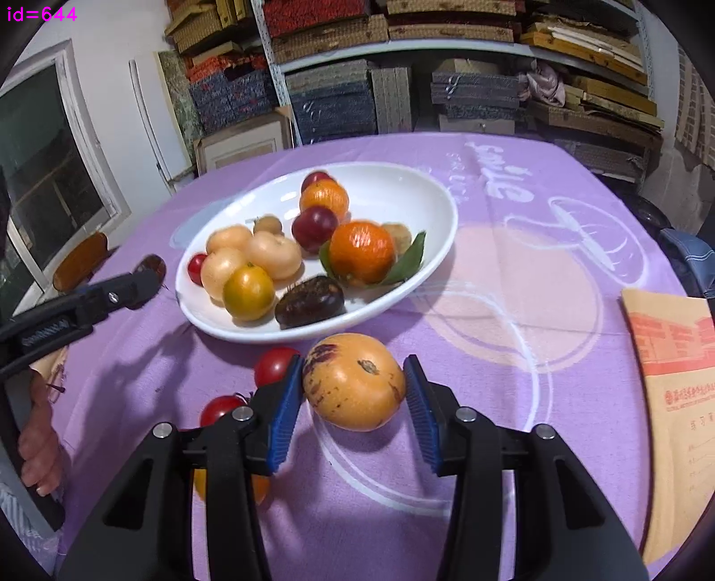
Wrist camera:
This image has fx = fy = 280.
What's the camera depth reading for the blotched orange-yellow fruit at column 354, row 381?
3.9 inches
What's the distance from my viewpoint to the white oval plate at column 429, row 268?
6.2 inches
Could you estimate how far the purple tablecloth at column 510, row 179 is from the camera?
12.1 inches
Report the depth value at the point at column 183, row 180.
51.2 inches
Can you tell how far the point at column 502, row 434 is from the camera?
2.6 inches
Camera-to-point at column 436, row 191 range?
9.1 inches
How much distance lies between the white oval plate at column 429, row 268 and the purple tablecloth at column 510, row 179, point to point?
10.6 inches
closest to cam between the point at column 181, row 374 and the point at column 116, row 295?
the point at column 116, row 295
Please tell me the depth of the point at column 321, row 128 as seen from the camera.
46.2 inches
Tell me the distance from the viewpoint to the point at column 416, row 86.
39.5 inches
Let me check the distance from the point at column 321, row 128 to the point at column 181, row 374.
52.4 inches
